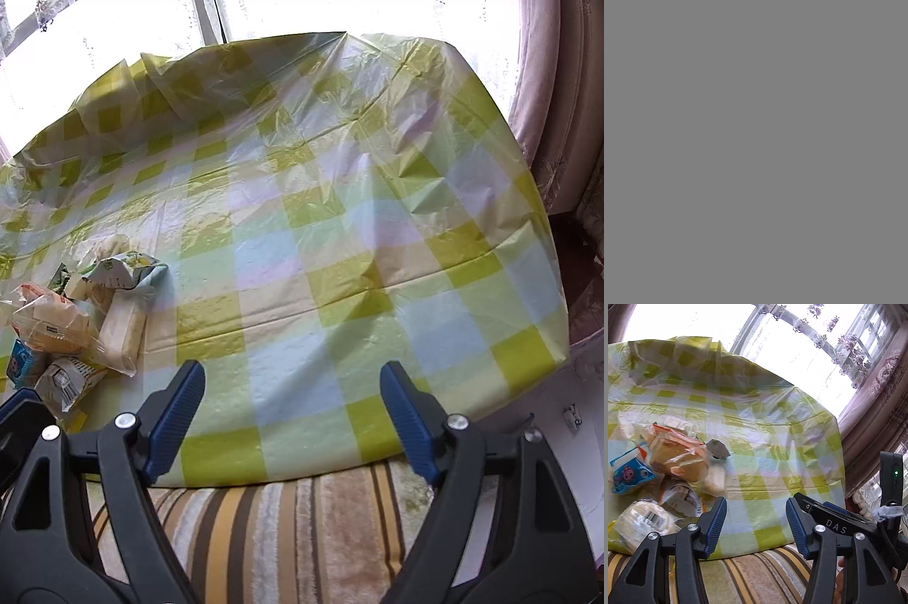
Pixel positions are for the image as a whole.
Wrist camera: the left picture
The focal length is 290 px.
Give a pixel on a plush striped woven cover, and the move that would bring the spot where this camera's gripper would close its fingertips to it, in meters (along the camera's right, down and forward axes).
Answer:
[289,525], offset (-0.002, 0.082, -0.019)

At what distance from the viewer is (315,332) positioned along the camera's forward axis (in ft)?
0.653

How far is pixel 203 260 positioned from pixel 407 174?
0.744 ft

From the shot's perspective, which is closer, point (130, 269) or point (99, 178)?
point (130, 269)

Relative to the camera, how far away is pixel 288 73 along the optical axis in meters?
0.402

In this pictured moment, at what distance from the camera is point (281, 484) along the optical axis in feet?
0.478

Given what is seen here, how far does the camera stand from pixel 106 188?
1.304 feet

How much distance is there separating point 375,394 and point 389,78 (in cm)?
36.6

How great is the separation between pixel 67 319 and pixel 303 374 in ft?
0.595

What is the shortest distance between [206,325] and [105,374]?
0.339 feet

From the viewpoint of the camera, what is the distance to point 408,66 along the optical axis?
241 millimetres

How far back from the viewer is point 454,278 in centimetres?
20.9

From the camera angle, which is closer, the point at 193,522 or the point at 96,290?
the point at 193,522

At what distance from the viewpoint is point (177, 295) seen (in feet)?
0.768

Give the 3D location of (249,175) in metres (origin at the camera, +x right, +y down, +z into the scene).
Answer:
(-0.066, -0.158, 0.329)

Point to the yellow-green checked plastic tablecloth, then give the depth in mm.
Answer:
(311, 242), 248 mm

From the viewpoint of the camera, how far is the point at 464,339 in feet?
0.595

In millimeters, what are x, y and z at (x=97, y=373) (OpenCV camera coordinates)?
(-168, 61, 186)

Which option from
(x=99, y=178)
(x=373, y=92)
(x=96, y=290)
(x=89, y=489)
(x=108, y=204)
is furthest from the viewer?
(x=99, y=178)
